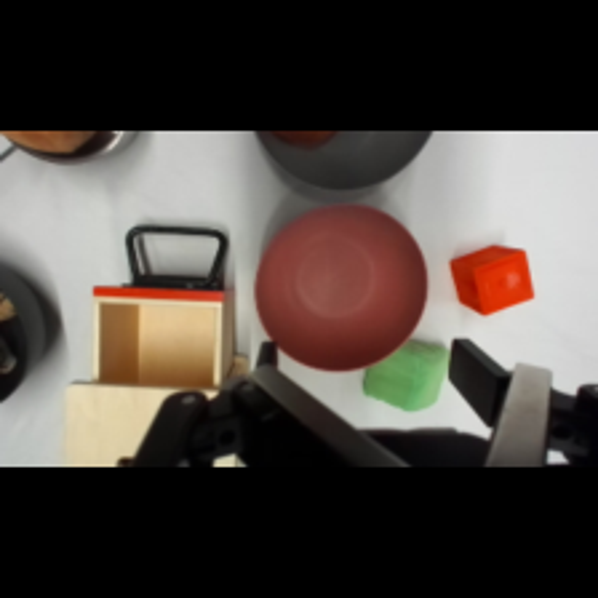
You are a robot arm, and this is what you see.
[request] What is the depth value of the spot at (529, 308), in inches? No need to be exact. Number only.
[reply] 16
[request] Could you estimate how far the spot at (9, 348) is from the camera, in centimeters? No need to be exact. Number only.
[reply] 38
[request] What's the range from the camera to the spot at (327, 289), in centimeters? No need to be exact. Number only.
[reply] 38
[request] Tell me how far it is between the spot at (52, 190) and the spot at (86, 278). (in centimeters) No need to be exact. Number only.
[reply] 10
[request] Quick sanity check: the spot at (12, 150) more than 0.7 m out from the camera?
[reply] No.
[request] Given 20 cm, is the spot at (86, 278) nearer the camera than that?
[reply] No.
